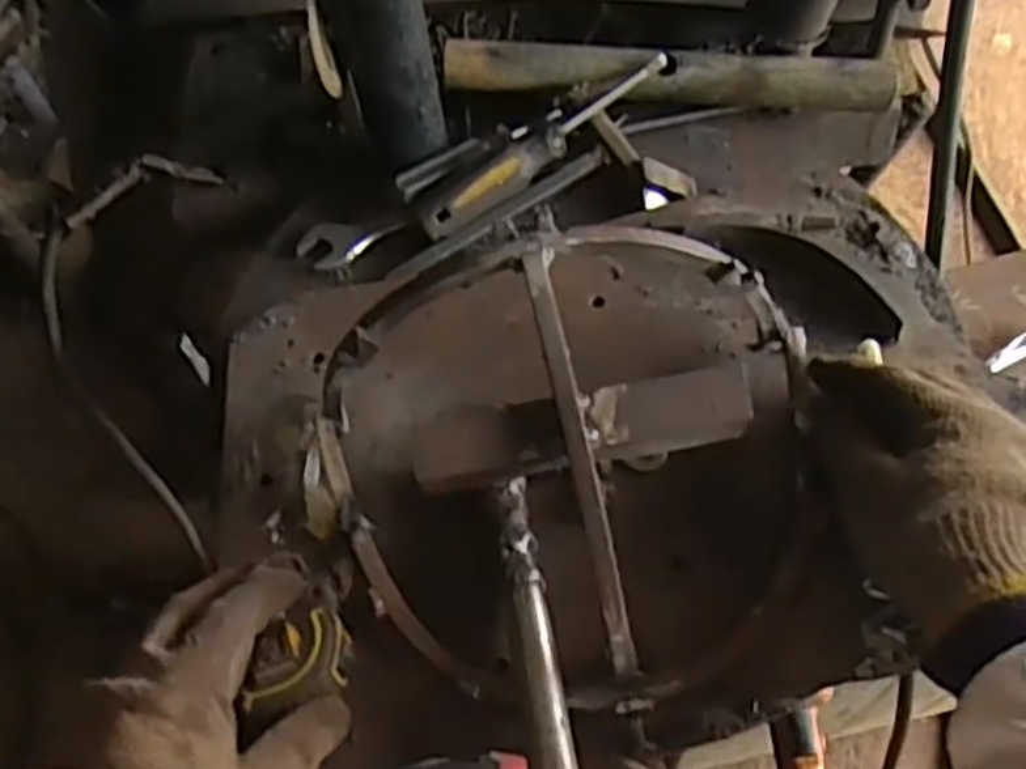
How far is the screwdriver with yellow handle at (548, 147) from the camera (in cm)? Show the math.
Edge pixels: (419, 220), (666, 68)
Physical size ≈ 18.3 cm
Size in pixels = √((666 − 419)² + (220 − 68)²) = 290 px
Focal length ≈ 990 px
Distance = focal length × physical size / size in pixels = 990 × 18.3 / 290 = 62.5 cm
